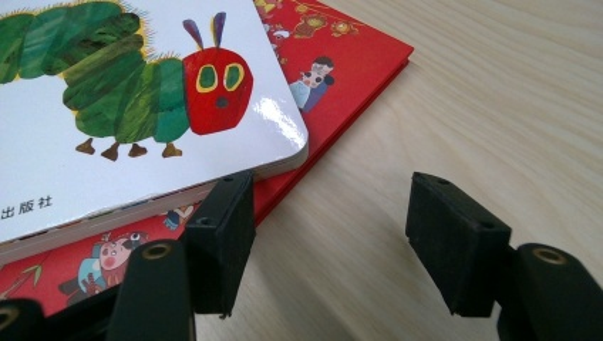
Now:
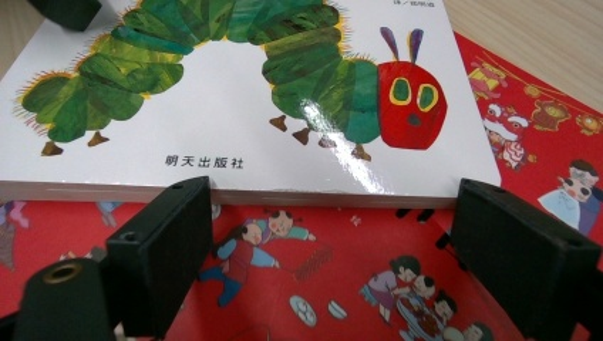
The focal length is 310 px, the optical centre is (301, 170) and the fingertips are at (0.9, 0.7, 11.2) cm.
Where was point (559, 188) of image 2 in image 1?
[298, 80]
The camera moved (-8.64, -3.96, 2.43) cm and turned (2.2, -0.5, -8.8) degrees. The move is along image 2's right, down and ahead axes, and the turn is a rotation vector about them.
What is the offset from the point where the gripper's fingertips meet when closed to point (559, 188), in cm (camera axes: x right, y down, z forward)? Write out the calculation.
In image 1: (298, 80)
Lens distortion: small
Corrected for the turn = (298, 80) rotated by (-2.2, 0.5, 8.8) degrees = (313, 94)
Disparity in x = 313 - 559 = -246 px
Pixels from centre = 313 - 301 = 12 px
Depth = (focal length * move right - pixels from centre * move ahead) / disparity = (310 * (-8.64) - 12 * 2.43) / (-246) = (-2678.4 - 29.16) / (-246) = -2707.56 / (-246) = 11.0 cm
Right of the camera ≈ 9.3 cm
Down from the camera ≈ 0.6 cm
From the fingertips = (right, down, depth) - fingertips = (9.3, 0.6, 11.0) - (0.9, 0.7, 11.2) = (8.4, -0.1, -0.2) cm
Between the fingers? no
